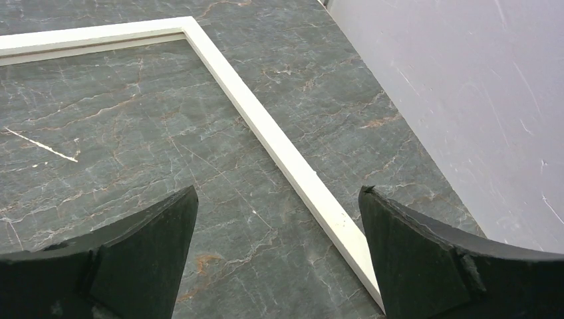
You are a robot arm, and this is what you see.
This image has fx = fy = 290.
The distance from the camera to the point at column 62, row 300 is 2.3 inches.
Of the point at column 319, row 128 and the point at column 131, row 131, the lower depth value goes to the point at column 131, row 131.
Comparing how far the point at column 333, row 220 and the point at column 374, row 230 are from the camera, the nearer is the point at column 374, row 230.
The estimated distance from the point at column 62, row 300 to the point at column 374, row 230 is 4.3 inches.
